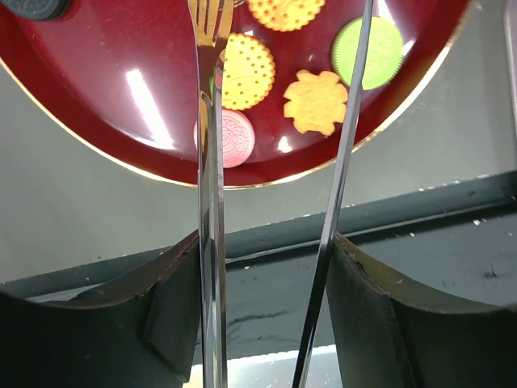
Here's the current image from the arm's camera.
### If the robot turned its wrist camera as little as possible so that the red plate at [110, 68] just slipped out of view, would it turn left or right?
right

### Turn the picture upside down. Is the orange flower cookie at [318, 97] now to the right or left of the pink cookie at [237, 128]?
left

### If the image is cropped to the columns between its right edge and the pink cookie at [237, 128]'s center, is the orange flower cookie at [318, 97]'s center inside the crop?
yes

